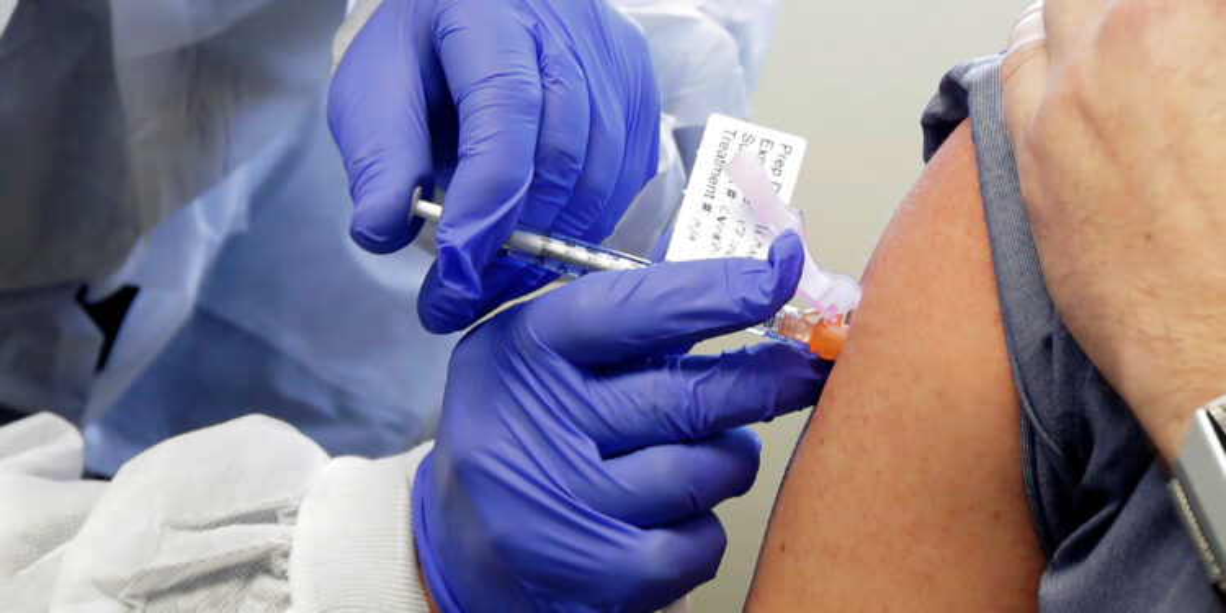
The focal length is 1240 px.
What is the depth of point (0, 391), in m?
0.426
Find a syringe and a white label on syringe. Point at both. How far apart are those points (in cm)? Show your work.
Syringe: pixel (615, 260), depth ~ 37.5 cm
White label on syringe: pixel (721, 198), depth ~ 34.5 cm
Gap across the image ~ 3.4 cm
Depth gap = 37.5 - 34.5 = 3.0 cm
Distance = sqrt(gap across the image**2 + depth gap**2) = sqrt(3.4**2 + 3.0**2) = 4.5 cm
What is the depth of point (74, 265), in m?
0.430
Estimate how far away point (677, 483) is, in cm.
35.2
